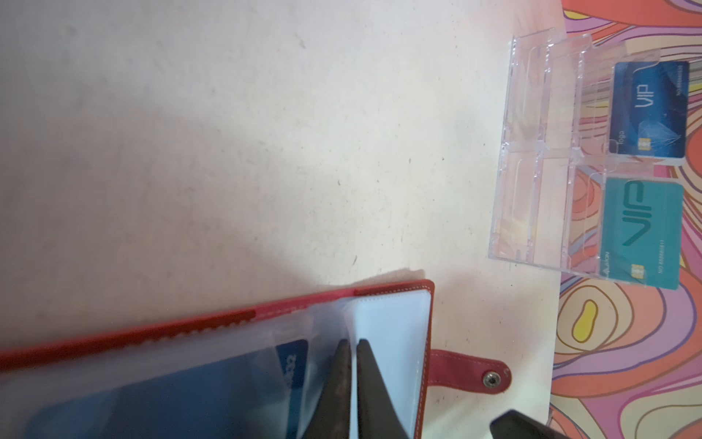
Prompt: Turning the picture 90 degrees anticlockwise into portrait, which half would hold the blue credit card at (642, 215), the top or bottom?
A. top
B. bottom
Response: A.

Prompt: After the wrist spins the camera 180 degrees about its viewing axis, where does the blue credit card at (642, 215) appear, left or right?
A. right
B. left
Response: B.

